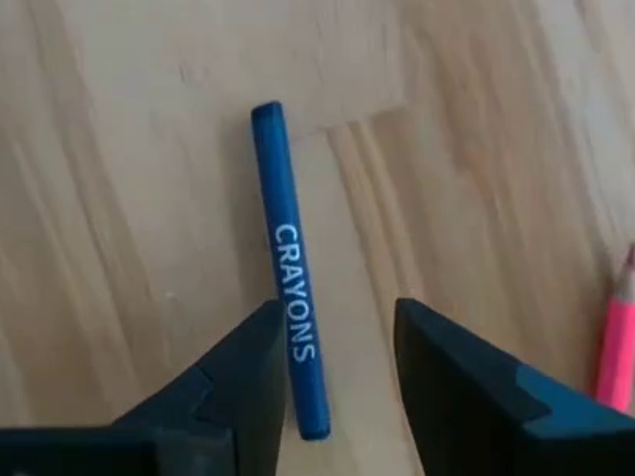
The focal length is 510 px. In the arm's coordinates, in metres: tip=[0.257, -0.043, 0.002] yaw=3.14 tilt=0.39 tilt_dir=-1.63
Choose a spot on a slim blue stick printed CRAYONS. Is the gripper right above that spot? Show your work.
Slim blue stick printed CRAYONS: at (289, 268)
Going straight down, the gripper lands at: (339, 310)
Offset right in the picture ≈ -0.012 m
Offset up in the picture ≈ 0.011 m
Picture right, in the arm's axes = (cos(yaw), sin(yaw)) = (cos(3.14), sin(3.14)) = (-1.000, 0.002)
Picture up, in the arm's axes = (-sin(yaw), cos(yaw)) = (-0.002, -1.000)
Move = offset right × picture right + offset up × picture up = -0.012 × (-1.000, 0.002) + 0.011 × (-0.002, -1.000) = (0.012, -0.011) m
Goal = tip + move = (0.257, -0.043) + (0.012, -0.011) = (0.269, -0.054) m
Length of the move = √(0.012² + (-0.011)²) = 0.016 m
Lined up (within 0.02 m)? 0.016 < 0.02, so yes
